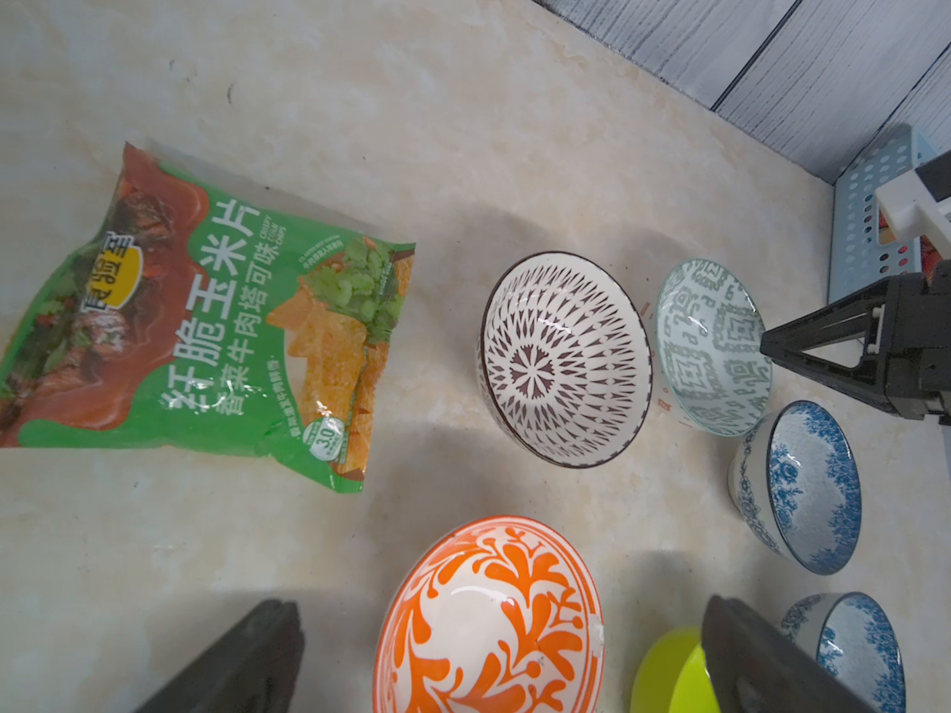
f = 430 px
alignment move for the orange-leaf bowl at pixel <489, 631>?

Right 0.3 centimeters, down 13.9 centimeters

Can you confirm the jaws are lined up with the dark-lined bowl at pixel <563, 358> to within 3.7 centimeters?

No

To point the jaws dead-on at the green snack packet, how much should they move horizontally and vertically in the tool frame?

Left 12.0 centimeters, up 2.0 centimeters

how far is the dark-lined bowl at pixel <563, 358> in front of gripper along the direction its pointing

Approx. 17.6 centimeters

